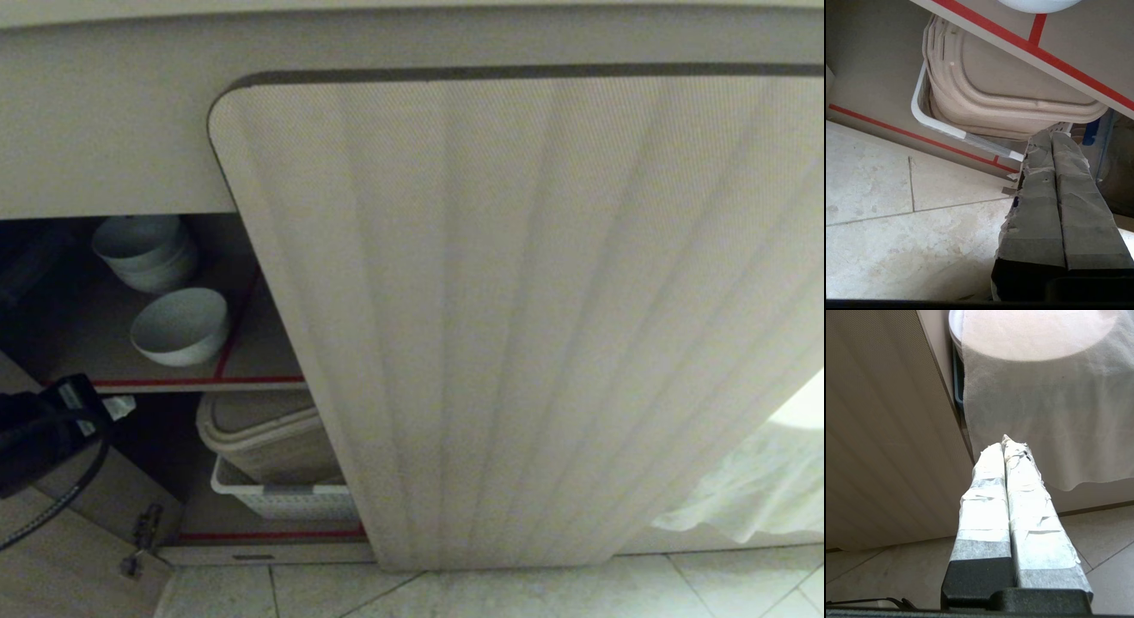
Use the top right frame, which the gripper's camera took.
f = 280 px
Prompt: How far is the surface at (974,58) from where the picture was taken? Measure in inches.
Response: Approximately 12.7 in.

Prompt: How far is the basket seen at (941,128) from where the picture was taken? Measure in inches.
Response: Approximately 16.9 in.

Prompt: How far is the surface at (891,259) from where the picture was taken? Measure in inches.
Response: Approximately 26.5 in.

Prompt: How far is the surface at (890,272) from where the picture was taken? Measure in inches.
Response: Approximately 26.4 in.

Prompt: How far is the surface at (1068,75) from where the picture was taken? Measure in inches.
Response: Approximately 9.7 in.

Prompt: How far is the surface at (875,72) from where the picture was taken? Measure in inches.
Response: Approximately 23.6 in.

